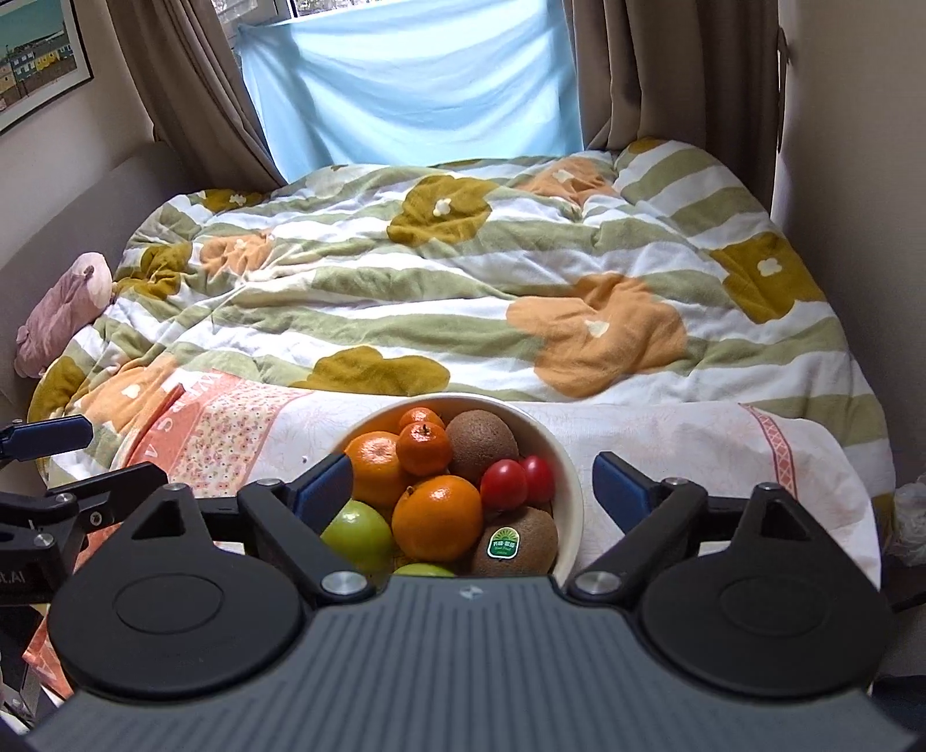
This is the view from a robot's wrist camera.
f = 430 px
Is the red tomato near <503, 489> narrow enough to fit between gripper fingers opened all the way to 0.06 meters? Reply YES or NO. YES
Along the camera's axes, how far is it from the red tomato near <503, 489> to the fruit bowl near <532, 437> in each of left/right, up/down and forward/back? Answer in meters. 0.024 meters to the right; 0.024 meters up; 0.048 meters forward
